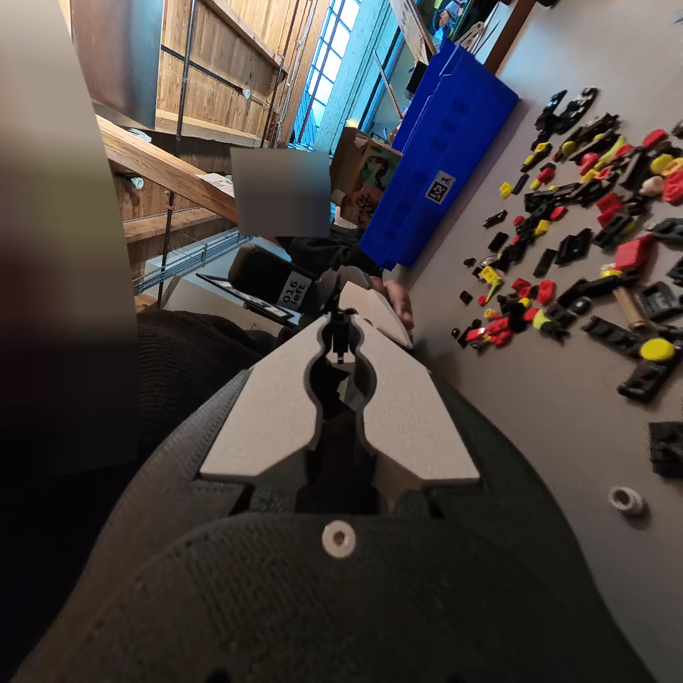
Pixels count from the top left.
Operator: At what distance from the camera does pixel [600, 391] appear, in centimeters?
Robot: 11.7 centimeters.
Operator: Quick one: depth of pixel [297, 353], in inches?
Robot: 4.0 inches.
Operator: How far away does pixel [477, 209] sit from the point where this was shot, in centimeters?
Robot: 34.2 centimeters.
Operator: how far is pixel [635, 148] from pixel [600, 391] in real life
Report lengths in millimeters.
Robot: 135 millimeters.
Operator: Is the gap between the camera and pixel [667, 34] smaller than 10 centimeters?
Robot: No.
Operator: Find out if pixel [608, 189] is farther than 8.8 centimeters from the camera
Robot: Yes.
